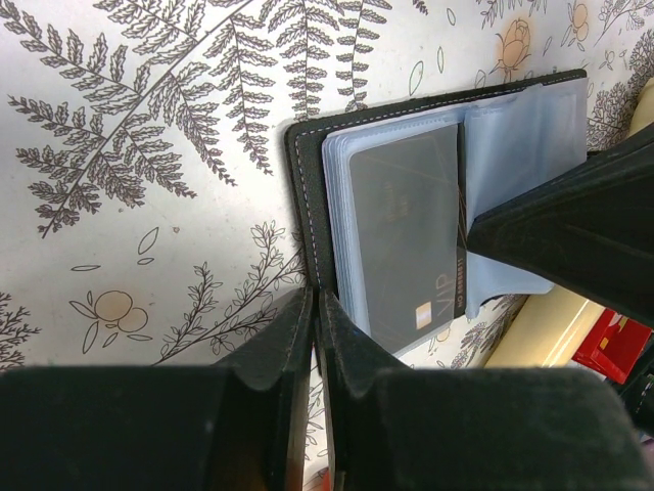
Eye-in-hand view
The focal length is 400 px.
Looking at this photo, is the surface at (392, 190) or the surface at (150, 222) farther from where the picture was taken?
surface at (392, 190)
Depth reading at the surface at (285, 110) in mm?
126
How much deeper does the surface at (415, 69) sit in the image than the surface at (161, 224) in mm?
28
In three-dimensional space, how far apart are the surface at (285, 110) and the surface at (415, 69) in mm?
54
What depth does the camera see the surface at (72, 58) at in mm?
96
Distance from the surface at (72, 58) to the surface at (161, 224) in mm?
47
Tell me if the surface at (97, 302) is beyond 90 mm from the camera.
Yes
